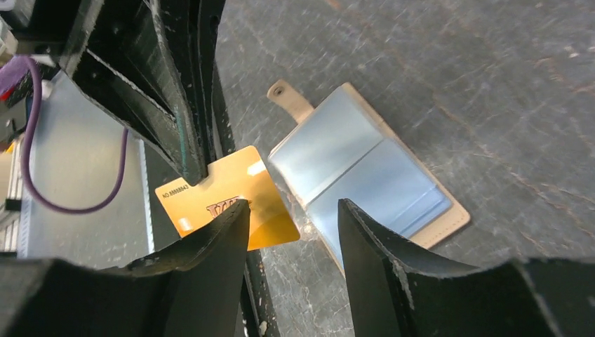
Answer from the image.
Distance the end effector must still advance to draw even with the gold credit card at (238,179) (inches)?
about 0.5in

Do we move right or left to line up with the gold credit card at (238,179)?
left

